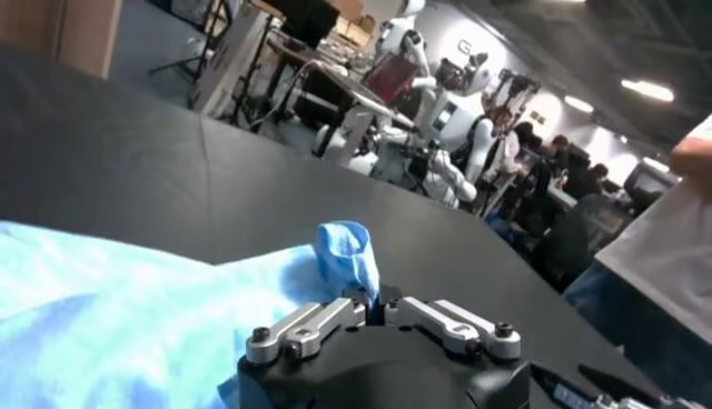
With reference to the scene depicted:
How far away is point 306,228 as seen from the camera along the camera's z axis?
468 mm
